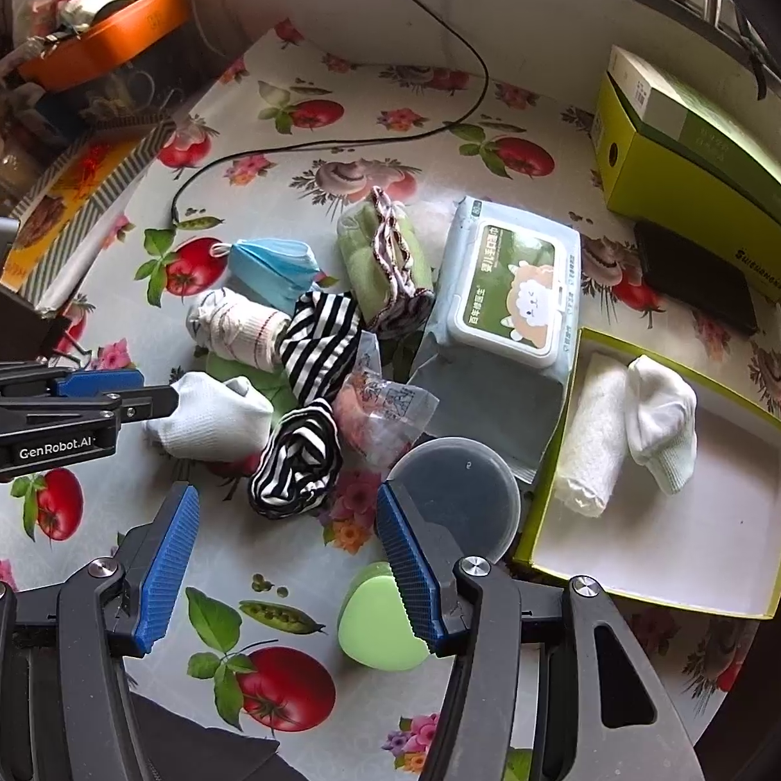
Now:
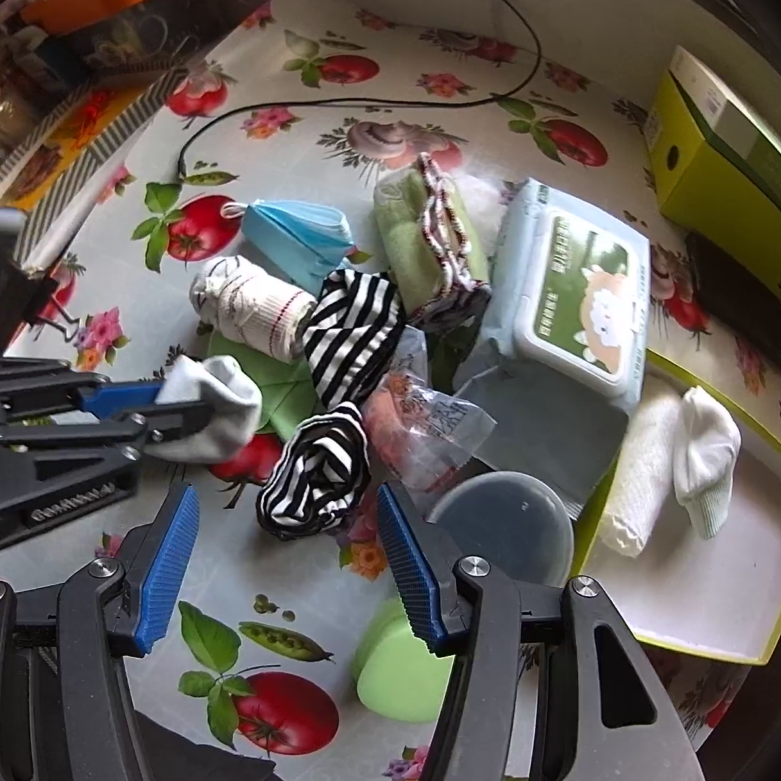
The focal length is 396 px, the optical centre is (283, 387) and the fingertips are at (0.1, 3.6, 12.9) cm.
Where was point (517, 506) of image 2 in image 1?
[462, 467]
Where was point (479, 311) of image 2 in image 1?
[427, 315]
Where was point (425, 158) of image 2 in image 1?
[377, 190]
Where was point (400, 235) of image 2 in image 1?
[358, 259]
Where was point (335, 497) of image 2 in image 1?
[314, 478]
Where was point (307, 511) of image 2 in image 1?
[291, 492]
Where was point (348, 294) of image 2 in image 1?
[315, 311]
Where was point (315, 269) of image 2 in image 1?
[288, 294]
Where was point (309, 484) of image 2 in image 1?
[291, 468]
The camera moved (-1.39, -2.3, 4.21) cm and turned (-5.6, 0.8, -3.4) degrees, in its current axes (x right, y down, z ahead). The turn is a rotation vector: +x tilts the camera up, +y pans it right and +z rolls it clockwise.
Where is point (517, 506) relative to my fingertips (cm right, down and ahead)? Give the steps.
Match in image 1: (462, 467)
Lens distortion: too large to triangulate
Depth by eye ≈ 13.6 cm
Right of the camera ≈ 9.6 cm
Down from the camera ≈ 4.9 cm
Offset = (right, down, depth) - fingertips = (9.6, 4.9, 13.6) - (0.1, 3.6, 12.9) = (9.5, 1.3, 0.7) cm
Between the fingers? no
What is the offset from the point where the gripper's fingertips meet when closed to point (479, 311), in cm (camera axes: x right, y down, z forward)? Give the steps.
Match in image 1: (427, 315)
Lens distortion: too large to triangulate
Depth by eye ≈ 19.6 cm
Right of the camera ≈ 10.8 cm
Down from the camera ≈ -4.2 cm
Offset = (right, down, depth) - fingertips = (10.8, -4.2, 19.6) - (0.1, 3.6, 12.9) = (10.7, -7.8, 6.7) cm
Between the fingers? no
